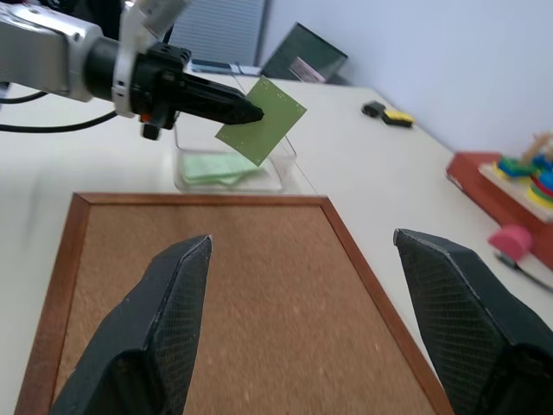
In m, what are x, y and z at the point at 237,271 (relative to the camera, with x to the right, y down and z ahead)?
(-0.032, 0.058, 0.317)

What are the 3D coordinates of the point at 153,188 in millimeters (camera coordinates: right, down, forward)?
(-140, -24, 403)

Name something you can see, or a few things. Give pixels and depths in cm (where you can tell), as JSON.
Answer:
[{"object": "green note", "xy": [261, 119], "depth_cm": 31.7}, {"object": "clear box", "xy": [232, 165]}, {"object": "paler green sheet", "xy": [214, 167], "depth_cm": 43.8}]

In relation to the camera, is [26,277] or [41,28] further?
[26,277]

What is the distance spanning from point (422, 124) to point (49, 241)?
2.873ft

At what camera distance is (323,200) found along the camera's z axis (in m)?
0.441

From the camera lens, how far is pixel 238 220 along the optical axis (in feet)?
1.230

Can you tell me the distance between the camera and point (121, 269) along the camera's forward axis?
29.1 centimetres

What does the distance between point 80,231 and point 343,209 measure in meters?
0.321

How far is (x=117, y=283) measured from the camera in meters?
0.279

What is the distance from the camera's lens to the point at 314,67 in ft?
3.812

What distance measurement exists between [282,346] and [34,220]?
26.3cm

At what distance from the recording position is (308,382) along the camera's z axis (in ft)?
0.823

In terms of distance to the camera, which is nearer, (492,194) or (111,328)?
(111,328)

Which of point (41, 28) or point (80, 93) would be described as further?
point (80, 93)

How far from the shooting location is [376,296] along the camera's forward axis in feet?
1.090

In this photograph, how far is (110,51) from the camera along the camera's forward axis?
0.866 ft
